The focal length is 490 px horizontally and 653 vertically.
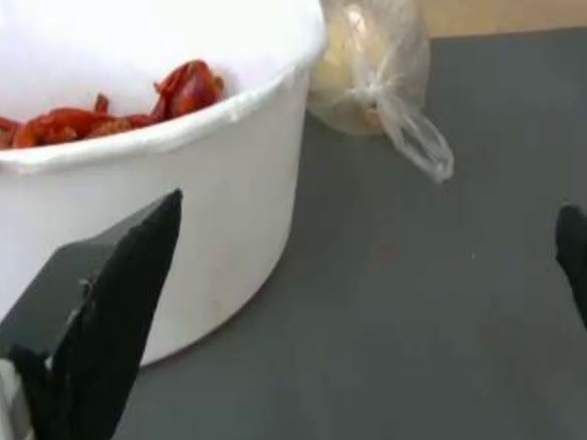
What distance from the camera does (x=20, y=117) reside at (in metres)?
0.334

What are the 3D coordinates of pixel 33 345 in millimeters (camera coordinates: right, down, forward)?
(-42, 15, 82)

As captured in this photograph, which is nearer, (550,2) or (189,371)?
(189,371)

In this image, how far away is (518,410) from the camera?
0.644 feet

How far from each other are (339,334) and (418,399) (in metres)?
0.044

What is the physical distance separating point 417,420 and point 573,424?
0.064m

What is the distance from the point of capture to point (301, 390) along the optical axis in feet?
0.688

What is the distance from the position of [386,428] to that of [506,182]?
179 millimetres

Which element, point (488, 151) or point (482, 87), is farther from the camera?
point (482, 87)

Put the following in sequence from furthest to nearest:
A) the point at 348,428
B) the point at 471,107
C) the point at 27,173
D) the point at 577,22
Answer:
the point at 577,22 → the point at 471,107 → the point at 348,428 → the point at 27,173

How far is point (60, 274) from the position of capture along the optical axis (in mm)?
95

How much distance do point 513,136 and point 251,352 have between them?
24.7 cm

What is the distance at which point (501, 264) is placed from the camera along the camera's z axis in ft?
0.854

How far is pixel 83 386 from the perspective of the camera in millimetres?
89

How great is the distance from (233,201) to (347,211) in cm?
10.4

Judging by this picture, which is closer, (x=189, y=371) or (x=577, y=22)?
(x=189, y=371)

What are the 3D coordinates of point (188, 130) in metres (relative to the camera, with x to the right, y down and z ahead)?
(-0.037, -0.024, 0.180)

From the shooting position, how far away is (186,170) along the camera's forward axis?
7.56 inches

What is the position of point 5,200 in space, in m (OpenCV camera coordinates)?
(-0.100, -0.005, 0.178)

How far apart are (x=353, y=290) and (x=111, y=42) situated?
0.225 m

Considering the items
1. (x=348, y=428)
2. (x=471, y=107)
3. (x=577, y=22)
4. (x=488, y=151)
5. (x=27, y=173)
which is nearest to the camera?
(x=27, y=173)

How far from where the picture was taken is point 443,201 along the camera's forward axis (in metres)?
0.304

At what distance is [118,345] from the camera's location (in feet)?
0.335
